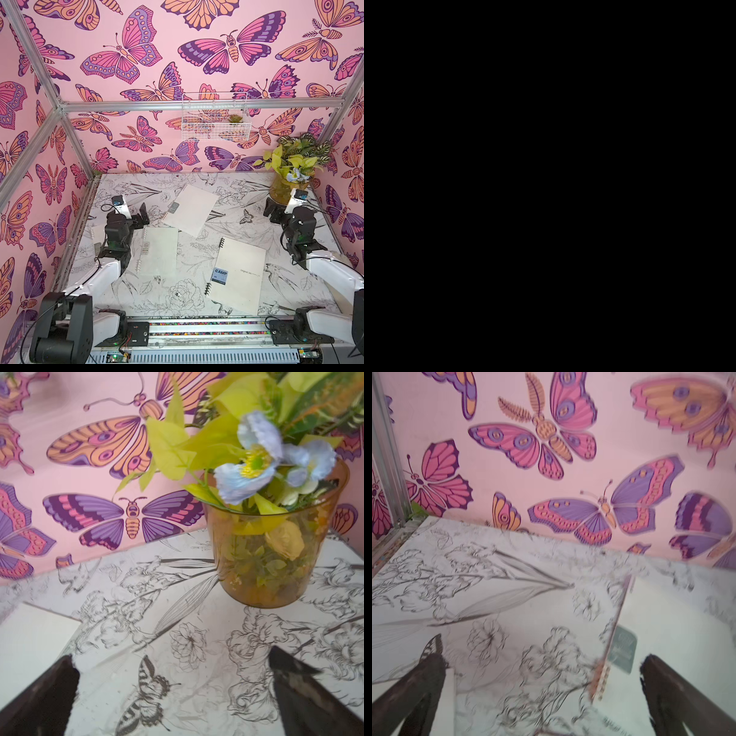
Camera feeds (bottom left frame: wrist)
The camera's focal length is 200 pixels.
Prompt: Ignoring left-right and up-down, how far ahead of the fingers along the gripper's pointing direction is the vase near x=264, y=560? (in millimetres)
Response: 163 millimetres

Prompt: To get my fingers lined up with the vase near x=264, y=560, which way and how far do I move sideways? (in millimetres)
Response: 114 millimetres to the right

